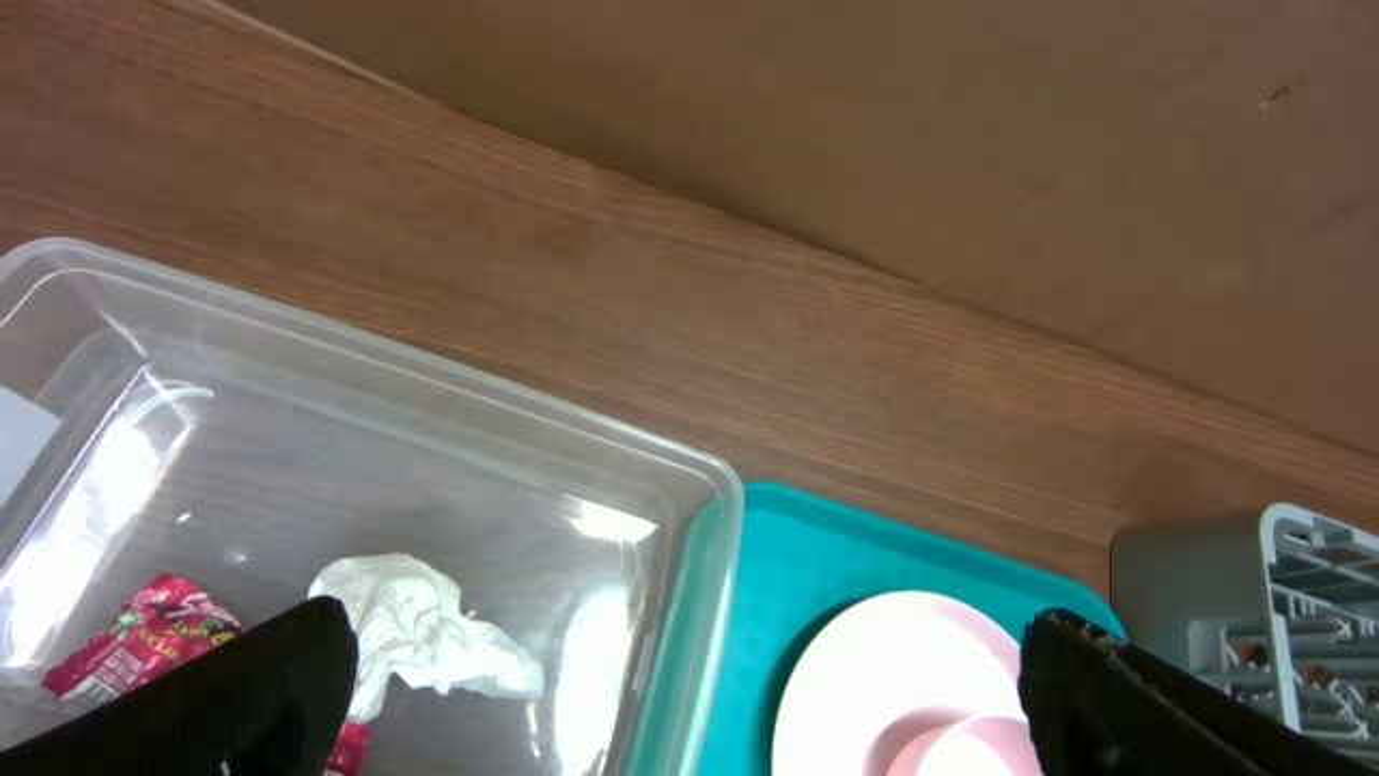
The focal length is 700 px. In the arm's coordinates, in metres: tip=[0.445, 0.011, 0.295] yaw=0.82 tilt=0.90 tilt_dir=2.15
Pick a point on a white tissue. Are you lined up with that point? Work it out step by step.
White tissue: at (423, 643)
Where the gripper would land, going straight down: (524, 675)
Gap right in the picture ≈ -0.048 m
Gap up in the picture ≈ 0.012 m
Picture right, in the arm's axes = (cos(yaw), sin(yaw)) = (cos(0.82), sin(0.82)) = (0.682, 0.731)
Picture up, in the arm's axes = (-sin(yaw), cos(yaw)) = (-0.731, 0.682)
Move = gap right * picture right + gap up * picture up = -0.048 * (0.682, 0.731) + 0.012 * (-0.731, 0.682) = (-0.042, -0.027) m
New position = tip + move = (0.445, 0.011) + (-0.042, -0.027) = (0.403, -0.016) m
Length of the move = sqrt((-0.042)^2 + (-0.027)^2) = 0.050 m
Lined up (within 0.02 m)? 0.050 >= 0.02, so no
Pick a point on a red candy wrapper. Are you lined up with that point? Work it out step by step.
Red candy wrapper: at (175, 624)
Where the gripper would land, going straight down: (524, 675)
Gap right in the picture ≈ -0.153 m
Gap up in the picture ≈ 0.017 m
Picture right, in the arm's axes = (cos(yaw), sin(yaw)) = (cos(0.82), sin(0.82)) = (0.682, 0.731)
Picture up, in the arm's axes = (-sin(yaw), cos(yaw)) = (-0.731, 0.682)
Move = gap right * picture right + gap up * picture up = -0.153 * (0.682, 0.731) + 0.017 * (-0.731, 0.682) = (-0.117, -0.100) m
New position = tip + move = (0.445, 0.011) + (-0.117, -0.100) = (0.328, -0.089) m
Length of the move = sqrt((-0.117)^2 + (-0.100)^2) = 0.154 m
Lined up (within 0.02 m)? 0.154 >= 0.02, so no
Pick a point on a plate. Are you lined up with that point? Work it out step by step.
Plate: at (908, 667)
Where the gripper would land, going straight down: (524, 675)
Gap right in the picture ≈ 0.225 m
Gap up in the picture ≈ 0.008 m
Picture right, in the arm's axes = (cos(yaw), sin(yaw)) = (cos(0.82), sin(0.82)) = (0.682, 0.731)
Picture up, in the arm's axes = (-sin(yaw), cos(yaw)) = (-0.731, 0.682)
Move = gap right * picture right + gap up * picture up = 0.225 * (0.682, 0.731) + 0.008 * (-0.731, 0.682) = (0.148, 0.170) m
New position = tip + move = (0.445, 0.011) + (0.148, 0.170) = (0.593, 0.181) m
Length of the move = sqrt(0.148^2 + 0.170^2) = 0.225 m
Lined up (within 0.02 m)? 0.225 >= 0.02, so no
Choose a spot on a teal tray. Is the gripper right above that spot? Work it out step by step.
Teal tray: at (830, 557)
Where the gripper would land, going straight down: (524, 675)
Gap right in the picture ≈ 0.179 m
Gap up in the picture ≈ 0.070 m
Picture right, in the arm's axes = (cos(yaw), sin(yaw)) = (cos(0.82), sin(0.82)) = (0.682, 0.731)
Picture up, in the arm's axes = (-sin(yaw), cos(yaw)) = (-0.731, 0.682)
Move = gap right * picture right + gap up * picture up = 0.179 * (0.682, 0.731) + 0.070 * (-0.731, 0.682) = (0.071, 0.179) m
New position = tip + move = (0.445, 0.011) + (0.071, 0.179) = (0.516, 0.190) m
Length of the move = sqrt(0.071^2 + 0.179^2) = 0.193 m
Lined up (within 0.02 m)? 0.193 >= 0.02, so no
